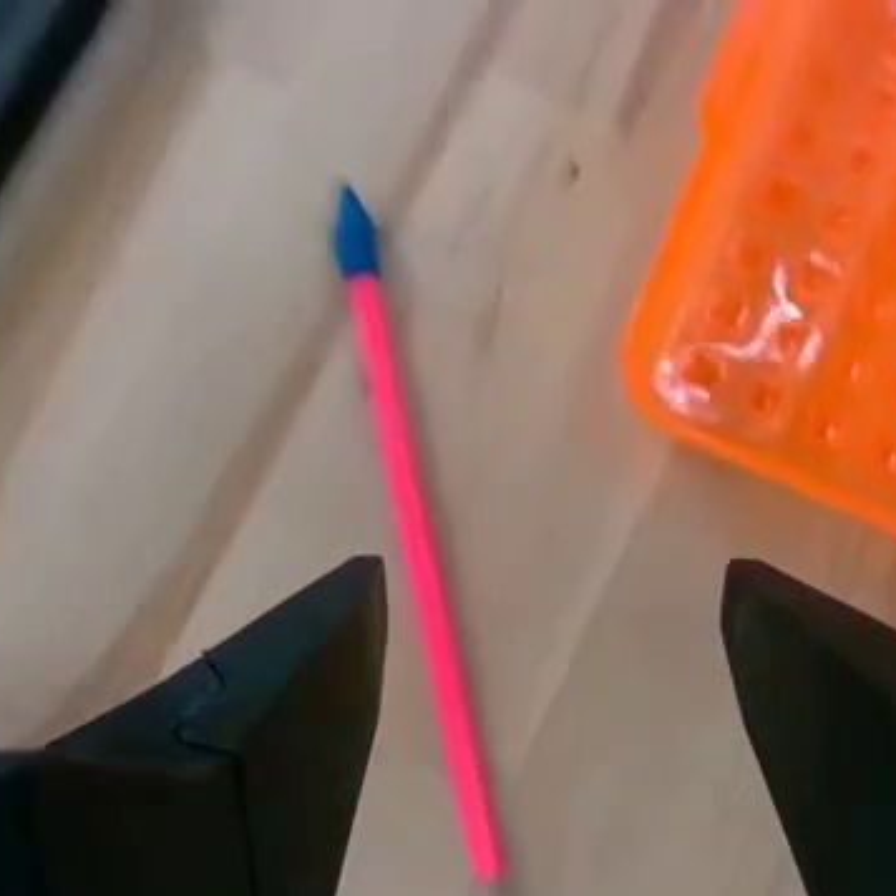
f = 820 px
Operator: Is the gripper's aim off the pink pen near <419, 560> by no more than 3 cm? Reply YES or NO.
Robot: NO
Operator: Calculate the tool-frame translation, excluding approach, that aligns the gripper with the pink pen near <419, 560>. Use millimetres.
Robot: 29 mm left, 35 mm down
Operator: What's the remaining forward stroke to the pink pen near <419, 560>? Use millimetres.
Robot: Approx. 81 mm
